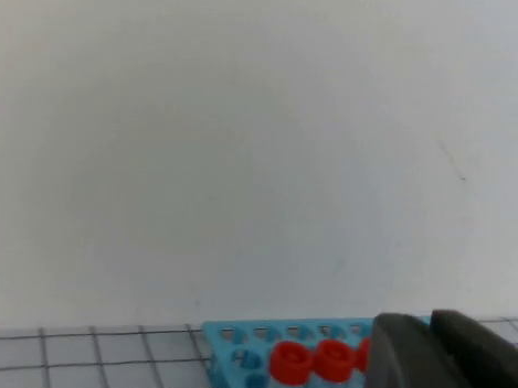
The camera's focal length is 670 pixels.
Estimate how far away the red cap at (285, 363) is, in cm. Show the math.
Real span ~ 3.3 cm
Edges: (270, 363), (312, 363)
Apparent span = 312 - 270 = 42 px
Depth = focal length * real span / apparent span = 670 * 3.3 / 42 = 52.6 cm
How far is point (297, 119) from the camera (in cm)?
61.2
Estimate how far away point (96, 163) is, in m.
0.589
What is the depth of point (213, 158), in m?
0.611
